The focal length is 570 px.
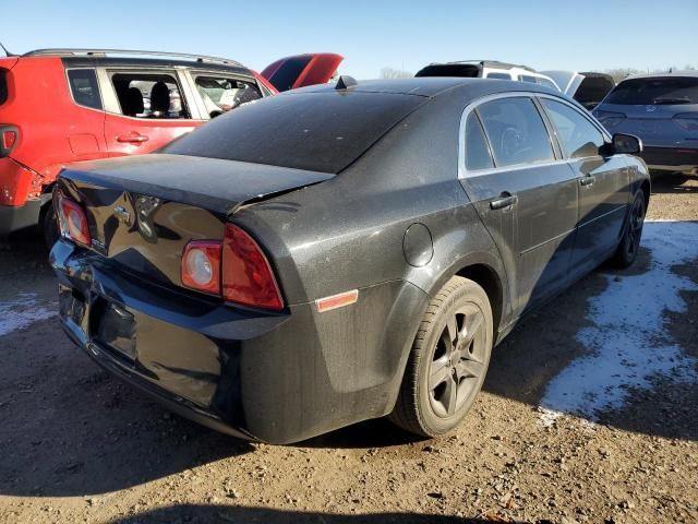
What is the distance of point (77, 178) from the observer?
7.79 ft

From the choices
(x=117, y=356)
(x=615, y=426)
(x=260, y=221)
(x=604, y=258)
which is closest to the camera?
(x=260, y=221)

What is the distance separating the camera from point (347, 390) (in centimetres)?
205

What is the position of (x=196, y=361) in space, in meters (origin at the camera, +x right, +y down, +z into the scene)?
(-0.51, 0.34, 1.92)

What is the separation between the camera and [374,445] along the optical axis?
254 cm

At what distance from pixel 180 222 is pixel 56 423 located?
1379 mm

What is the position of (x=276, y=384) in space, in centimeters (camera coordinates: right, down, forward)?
(-24, 41, 188)

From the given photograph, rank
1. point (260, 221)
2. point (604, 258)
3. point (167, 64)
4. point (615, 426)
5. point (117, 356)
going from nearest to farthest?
point (260, 221) < point (117, 356) < point (615, 426) < point (604, 258) < point (167, 64)

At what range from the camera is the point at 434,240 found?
2.29 m

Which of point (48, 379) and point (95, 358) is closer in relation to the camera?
point (95, 358)

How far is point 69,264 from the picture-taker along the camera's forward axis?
8.05ft

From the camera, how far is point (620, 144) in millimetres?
4152

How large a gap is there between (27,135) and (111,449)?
295 centimetres

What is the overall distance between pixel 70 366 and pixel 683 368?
3.44 metres

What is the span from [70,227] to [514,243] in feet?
6.84

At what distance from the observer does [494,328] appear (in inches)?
113

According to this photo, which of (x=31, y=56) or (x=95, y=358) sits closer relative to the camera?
(x=95, y=358)

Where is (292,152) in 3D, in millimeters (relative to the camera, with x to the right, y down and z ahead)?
(-245, -478, 2477)

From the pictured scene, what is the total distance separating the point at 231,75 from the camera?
603 cm

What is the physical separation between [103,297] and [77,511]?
80 centimetres

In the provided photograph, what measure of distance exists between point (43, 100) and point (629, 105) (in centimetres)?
749

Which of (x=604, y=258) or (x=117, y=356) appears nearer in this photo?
(x=117, y=356)

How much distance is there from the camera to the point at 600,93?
14.9 metres
